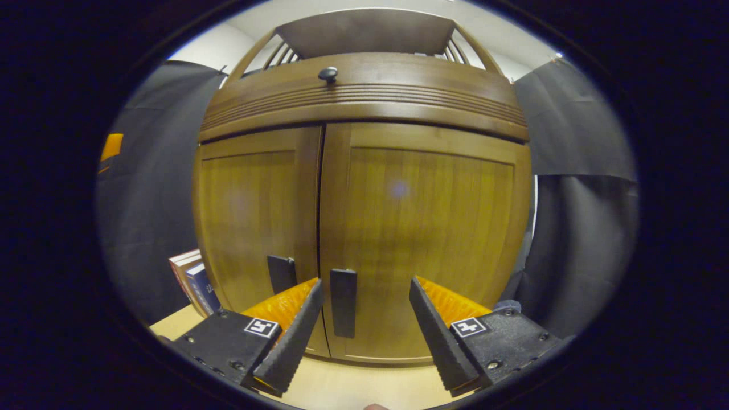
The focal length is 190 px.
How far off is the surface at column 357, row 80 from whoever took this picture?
The surface at column 357, row 80 lies at roughly 18.1 cm from the camera.

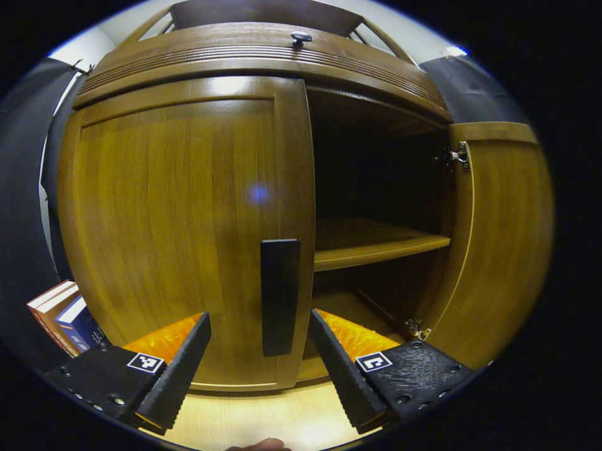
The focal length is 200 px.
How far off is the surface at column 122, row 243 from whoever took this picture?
The surface at column 122, row 243 lies at roughly 13.1 cm from the camera.

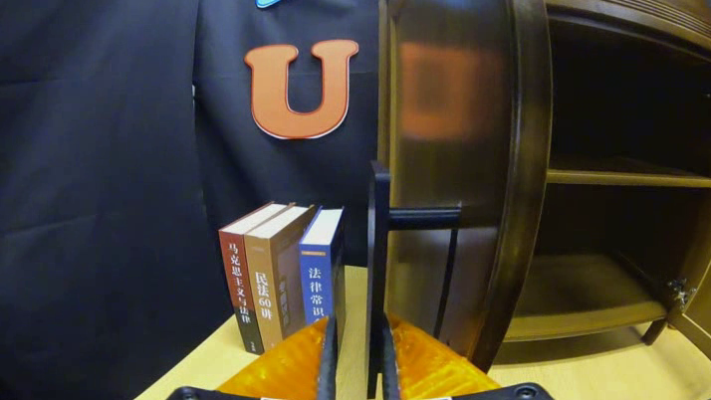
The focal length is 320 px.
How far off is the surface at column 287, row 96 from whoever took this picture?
The surface at column 287, row 96 lies at roughly 80.5 cm from the camera.

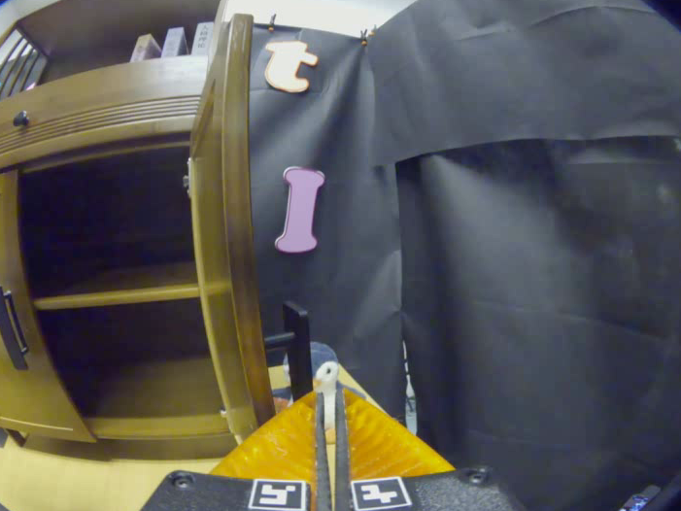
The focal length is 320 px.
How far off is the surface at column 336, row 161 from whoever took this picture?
The surface at column 336, row 161 lies at roughly 107.2 cm from the camera.

